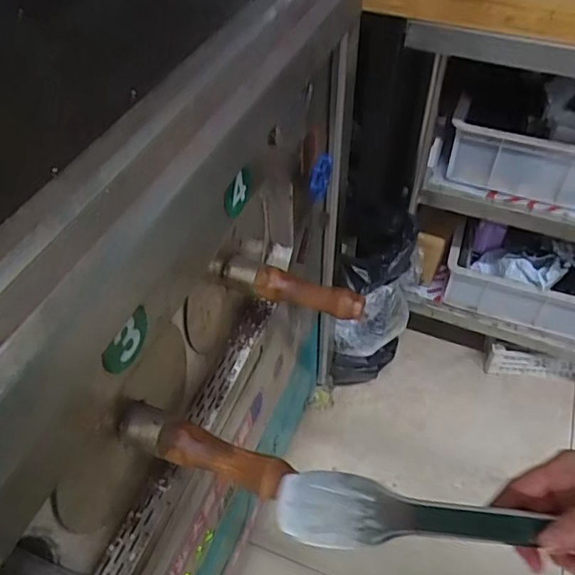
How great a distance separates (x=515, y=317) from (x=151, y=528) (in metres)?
0.906

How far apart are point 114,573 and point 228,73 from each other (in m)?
0.461

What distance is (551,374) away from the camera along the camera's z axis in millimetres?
1305

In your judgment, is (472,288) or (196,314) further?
(472,288)

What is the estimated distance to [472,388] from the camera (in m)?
1.288

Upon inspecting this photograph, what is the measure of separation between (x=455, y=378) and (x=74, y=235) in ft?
3.750

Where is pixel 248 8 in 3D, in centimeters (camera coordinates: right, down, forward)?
(-3.7, -26.7, 53.2)

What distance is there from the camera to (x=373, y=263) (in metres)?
0.973

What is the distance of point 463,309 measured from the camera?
121.2cm

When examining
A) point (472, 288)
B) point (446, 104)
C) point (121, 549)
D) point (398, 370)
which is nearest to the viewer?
point (121, 549)

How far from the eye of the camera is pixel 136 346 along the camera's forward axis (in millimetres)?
388

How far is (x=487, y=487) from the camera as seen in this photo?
1.029 metres

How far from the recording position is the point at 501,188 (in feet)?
3.386

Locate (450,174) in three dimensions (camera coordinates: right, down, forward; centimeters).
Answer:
(30.7, -21.3, 104.8)

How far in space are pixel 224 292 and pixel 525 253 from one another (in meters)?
0.767

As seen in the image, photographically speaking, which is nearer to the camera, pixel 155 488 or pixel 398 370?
pixel 155 488

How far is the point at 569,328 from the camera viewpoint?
3.749ft

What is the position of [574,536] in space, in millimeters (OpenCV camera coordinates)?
(177, 154, 343)

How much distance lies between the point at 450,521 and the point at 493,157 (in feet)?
2.563

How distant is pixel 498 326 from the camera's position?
47.55 inches

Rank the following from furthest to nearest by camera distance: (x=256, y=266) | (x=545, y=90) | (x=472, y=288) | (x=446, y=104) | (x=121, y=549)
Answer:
(x=472, y=288) → (x=446, y=104) → (x=545, y=90) → (x=256, y=266) → (x=121, y=549)

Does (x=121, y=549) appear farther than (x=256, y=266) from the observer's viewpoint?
No

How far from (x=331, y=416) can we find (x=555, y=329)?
0.510 meters
